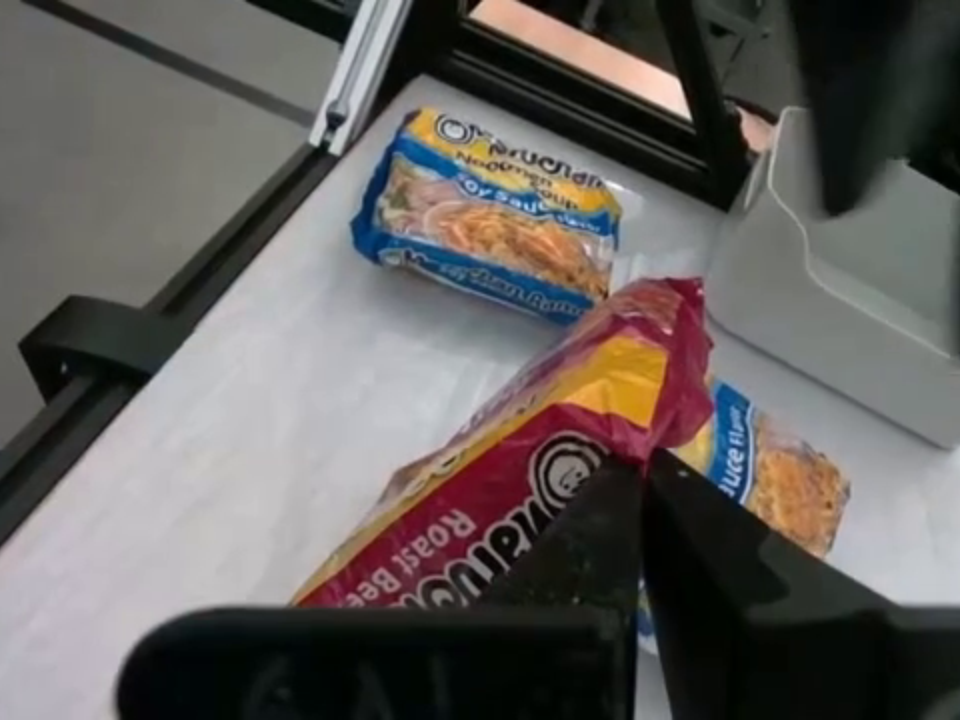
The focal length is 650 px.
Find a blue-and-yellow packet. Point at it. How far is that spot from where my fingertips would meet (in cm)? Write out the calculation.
Where the fingertips would meet: pixel (632, 473), depth ≈ 10.9 cm
Blue-and-yellow packet: pixel (483, 213), depth ≈ 29.0 cm
Ahead = object depth − fingertip depth = 29.0 − 10.9 = 18.1 cm
Right of the fingertips ≈ -4.9 cm
Down from the fingertips ≈ -8.6 cm
Total distance = √(ahead² + right² + down²) = √(18.1² + (-4.9)² + (-8.6)²) = 20.6 cm
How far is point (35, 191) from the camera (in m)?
1.269
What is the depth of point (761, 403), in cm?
33.4
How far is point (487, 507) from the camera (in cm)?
10.4
